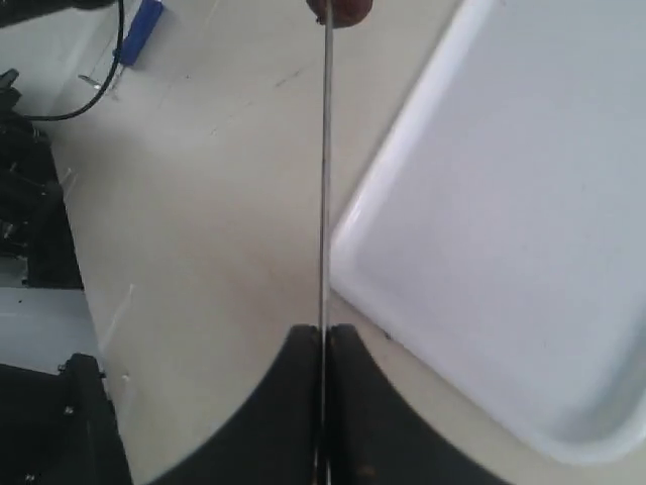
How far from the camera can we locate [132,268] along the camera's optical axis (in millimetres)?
583

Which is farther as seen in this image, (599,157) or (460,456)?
(599,157)

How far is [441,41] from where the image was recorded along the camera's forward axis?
34.0 cm

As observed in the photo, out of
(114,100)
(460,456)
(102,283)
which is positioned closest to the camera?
(460,456)

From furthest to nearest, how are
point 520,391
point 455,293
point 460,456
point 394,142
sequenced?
point 394,142 > point 455,293 > point 520,391 > point 460,456

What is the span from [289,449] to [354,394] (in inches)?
0.76

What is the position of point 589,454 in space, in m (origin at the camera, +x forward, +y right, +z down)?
(0.186, 0.099, 0.085)

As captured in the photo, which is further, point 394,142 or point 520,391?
point 394,142

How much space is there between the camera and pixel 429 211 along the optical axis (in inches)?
11.50

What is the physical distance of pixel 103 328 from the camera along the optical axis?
572mm

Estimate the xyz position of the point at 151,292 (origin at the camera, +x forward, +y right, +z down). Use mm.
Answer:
(522, -177, 72)

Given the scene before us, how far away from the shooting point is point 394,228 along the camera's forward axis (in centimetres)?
30.7

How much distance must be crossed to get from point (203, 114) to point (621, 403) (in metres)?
0.539

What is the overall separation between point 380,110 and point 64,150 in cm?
95.0

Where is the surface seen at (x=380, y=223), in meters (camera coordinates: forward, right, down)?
(0.318, 0.038, 0.000)

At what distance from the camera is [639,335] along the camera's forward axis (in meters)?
0.193

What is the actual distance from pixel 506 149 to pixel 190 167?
40.2cm

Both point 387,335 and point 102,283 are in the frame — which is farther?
point 102,283

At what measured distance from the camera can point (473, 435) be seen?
22.3cm

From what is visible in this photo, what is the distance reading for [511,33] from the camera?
0.299 meters

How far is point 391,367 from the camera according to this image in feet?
0.884

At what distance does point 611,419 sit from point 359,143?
0.773 feet

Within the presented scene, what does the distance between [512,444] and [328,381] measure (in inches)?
5.72
